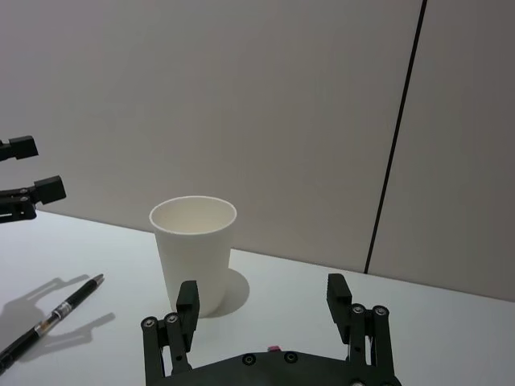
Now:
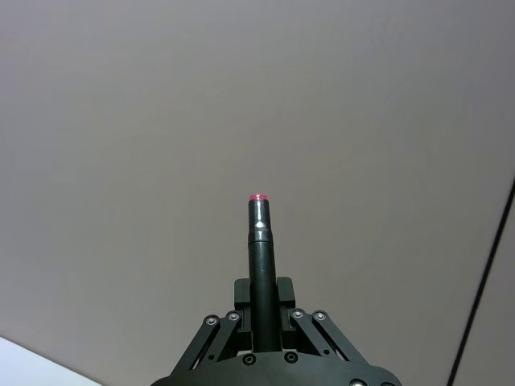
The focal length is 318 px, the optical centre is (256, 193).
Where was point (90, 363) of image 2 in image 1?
[126, 221]
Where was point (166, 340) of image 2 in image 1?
[177, 190]
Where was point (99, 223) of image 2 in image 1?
[101, 111]
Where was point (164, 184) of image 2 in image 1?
[144, 64]
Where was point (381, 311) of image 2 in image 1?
[328, 128]
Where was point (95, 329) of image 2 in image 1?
[122, 196]
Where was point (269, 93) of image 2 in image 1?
out of view
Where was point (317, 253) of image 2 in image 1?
[274, 93]
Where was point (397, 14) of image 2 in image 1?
out of view
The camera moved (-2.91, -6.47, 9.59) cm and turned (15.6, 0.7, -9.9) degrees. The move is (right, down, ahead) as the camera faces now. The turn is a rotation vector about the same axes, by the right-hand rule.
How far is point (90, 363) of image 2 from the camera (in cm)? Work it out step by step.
Same point in image 1: (126, 221)
Lens distortion: small
Corrected for the turn = (126, 221) rotated by (-15.6, -0.7, 9.9) degrees = (103, 287)
Shift in y = 287 − 363 = -76 px
Pixels from centre = 287 − 193 = 94 px
Depth = (focal length × move down − pixels from centre × move ahead) / shift = (318 × (-6.47) − 94 × 9.59) / (-76) = (-2057.46 − 901.46) / (-76) = -2958.92 / (-76) = 38.9 cm
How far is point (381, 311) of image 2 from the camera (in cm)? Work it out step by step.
Same point in image 1: (328, 128)
Lens distortion: small
Corrected for the turn = (328, 128) rotated by (-15.6, -0.7, 9.9) degrees = (326, 228)
Shift in y = 228 − 311 = -83 px
Pixels from centre = 228 − 193 = 35 px
Depth = (focal length × move down − pixels from centre × move ahead) / shift = (318 × (-6.47) − 35 × 9.59) / (-83) = (-2057.46 − 335.65) / (-83) = -2393.11 / (-83) = 28.8 cm
